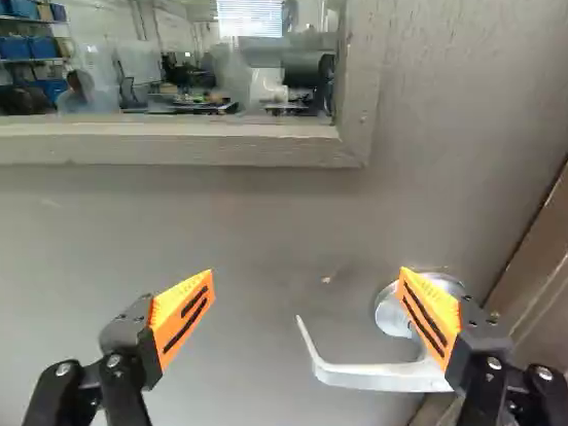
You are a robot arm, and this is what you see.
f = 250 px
In this image, the depth of the spot at pixel (54, 243) is roughly 22.4 cm.
In this image, the depth of the spot at pixel (260, 269) is roughly 22.0 cm.
In this image, the depth of the spot at pixel (370, 161) is roughly 16.6 cm.
In this image, the depth of the spot at pixel (118, 379) is roughly 9.7 cm.
In this image, the depth of the spot at pixel (377, 423) is roughly 36.0 cm.
